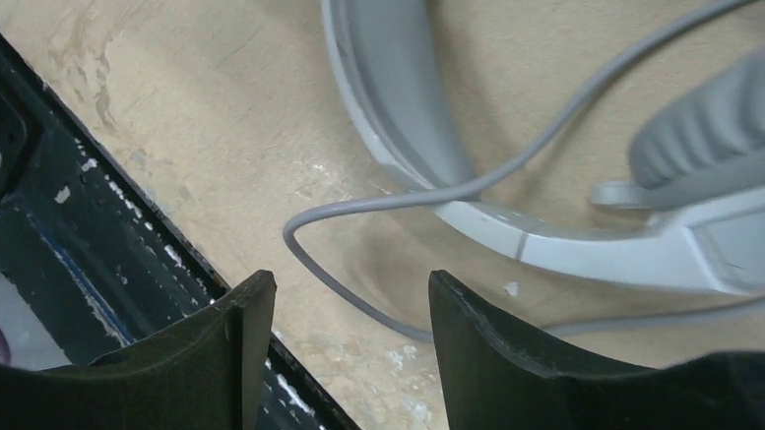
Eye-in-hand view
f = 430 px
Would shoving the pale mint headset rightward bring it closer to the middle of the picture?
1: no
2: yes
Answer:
1
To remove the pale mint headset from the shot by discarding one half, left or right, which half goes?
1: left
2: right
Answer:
2
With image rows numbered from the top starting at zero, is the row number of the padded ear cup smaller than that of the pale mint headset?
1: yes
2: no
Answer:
1
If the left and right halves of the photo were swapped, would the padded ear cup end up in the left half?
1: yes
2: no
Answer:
1
